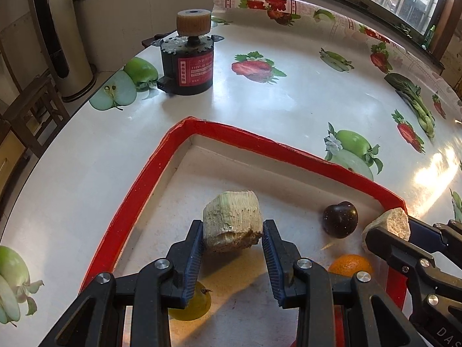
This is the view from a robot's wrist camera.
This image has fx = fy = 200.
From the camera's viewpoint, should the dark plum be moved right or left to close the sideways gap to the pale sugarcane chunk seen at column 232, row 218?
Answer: Left
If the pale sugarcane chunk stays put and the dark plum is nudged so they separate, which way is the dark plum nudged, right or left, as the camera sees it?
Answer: Right
